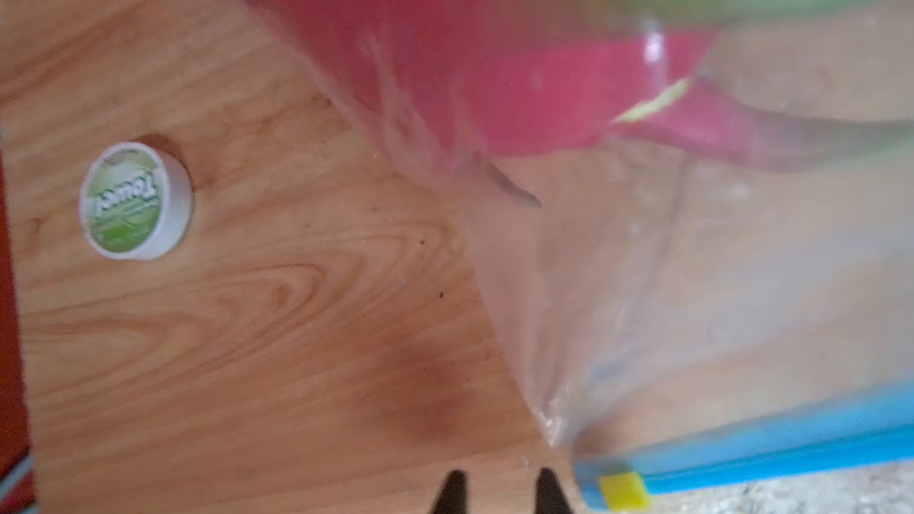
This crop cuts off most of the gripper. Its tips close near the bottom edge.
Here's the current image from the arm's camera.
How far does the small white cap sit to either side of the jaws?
15 centimeters to the left.
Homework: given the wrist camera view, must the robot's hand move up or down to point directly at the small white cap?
Up.
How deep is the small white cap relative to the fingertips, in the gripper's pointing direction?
Roughly 9 centimeters.
